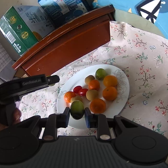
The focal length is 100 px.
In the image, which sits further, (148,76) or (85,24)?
(85,24)

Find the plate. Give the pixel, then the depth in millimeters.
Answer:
(123,103), 183 millimeters

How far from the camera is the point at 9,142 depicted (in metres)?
0.038

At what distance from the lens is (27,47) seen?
311 mm

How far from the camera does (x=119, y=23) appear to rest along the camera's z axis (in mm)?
273

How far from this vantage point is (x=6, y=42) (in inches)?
21.85

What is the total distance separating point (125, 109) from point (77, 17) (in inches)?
12.77

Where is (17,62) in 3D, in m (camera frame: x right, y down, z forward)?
(-0.279, -0.097, 0.331)

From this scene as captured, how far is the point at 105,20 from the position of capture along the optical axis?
1.008 feet

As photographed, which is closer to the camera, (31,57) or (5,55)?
(31,57)

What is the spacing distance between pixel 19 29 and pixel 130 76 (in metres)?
0.404

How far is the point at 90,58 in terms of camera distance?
0.378 metres

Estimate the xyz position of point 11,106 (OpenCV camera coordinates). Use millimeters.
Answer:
(-112, 35, 115)

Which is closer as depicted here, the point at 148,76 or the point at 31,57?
the point at 148,76

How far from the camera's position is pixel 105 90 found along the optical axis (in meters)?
0.207

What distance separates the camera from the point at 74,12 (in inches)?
16.85

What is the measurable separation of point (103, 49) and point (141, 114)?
11.14 inches

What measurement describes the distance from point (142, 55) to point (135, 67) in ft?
0.168
